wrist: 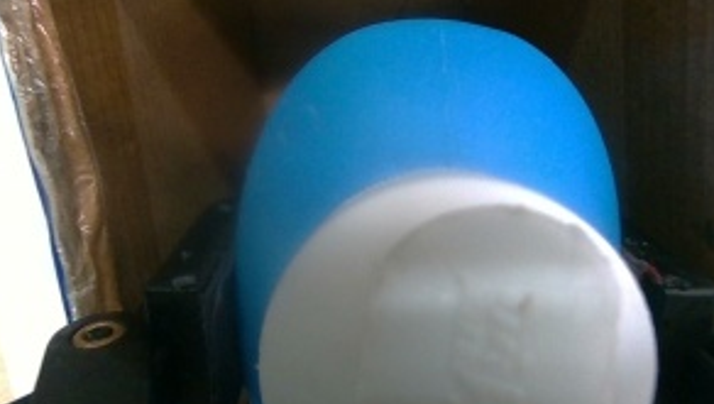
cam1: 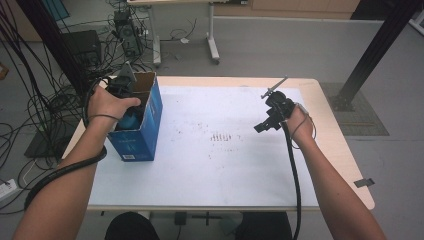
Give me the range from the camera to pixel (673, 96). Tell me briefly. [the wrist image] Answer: Somewhere near 8.4 cm.
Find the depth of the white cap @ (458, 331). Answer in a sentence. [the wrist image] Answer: The white cap @ (458, 331) sits about 5.8 cm away.
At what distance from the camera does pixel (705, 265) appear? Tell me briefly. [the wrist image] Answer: Estimated at 6.9 cm.
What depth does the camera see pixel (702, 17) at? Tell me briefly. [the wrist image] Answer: About 7.5 cm.
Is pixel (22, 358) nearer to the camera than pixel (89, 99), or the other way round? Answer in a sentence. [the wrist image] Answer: That's pixel (89, 99).
